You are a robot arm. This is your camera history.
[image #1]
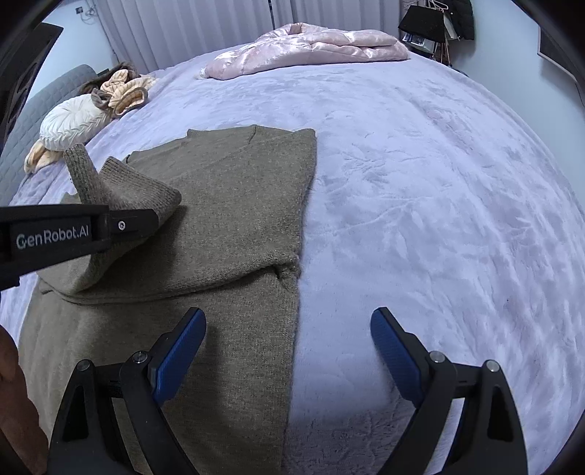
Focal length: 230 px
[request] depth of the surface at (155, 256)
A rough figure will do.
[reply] Depth: 16 centimeters.
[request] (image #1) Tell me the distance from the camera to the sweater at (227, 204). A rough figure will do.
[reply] Close to 18 centimeters.
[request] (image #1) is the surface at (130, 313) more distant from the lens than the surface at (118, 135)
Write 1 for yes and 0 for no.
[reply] 0
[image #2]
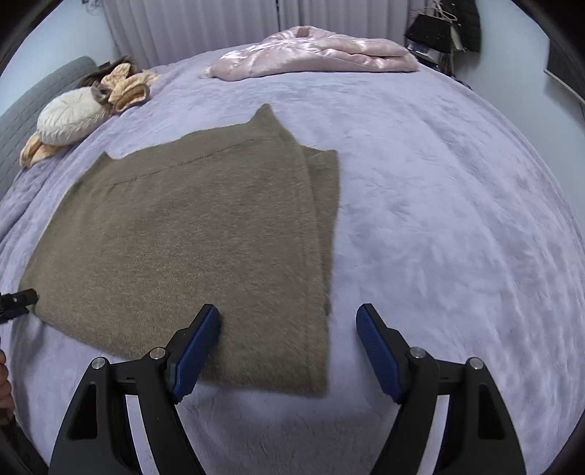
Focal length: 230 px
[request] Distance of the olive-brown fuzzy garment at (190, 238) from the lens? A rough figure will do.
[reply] Its depth is about 17 centimeters.
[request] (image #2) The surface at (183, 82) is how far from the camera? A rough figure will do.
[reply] The surface at (183, 82) sits about 51 centimeters away.
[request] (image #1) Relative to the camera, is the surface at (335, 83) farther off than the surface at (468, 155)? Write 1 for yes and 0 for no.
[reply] 1
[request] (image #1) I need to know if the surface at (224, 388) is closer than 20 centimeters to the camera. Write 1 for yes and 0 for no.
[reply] 1
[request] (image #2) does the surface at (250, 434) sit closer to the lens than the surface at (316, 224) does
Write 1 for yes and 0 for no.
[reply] 1
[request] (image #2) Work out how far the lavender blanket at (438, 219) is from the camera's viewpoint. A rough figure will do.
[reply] Looks like 17 centimeters.
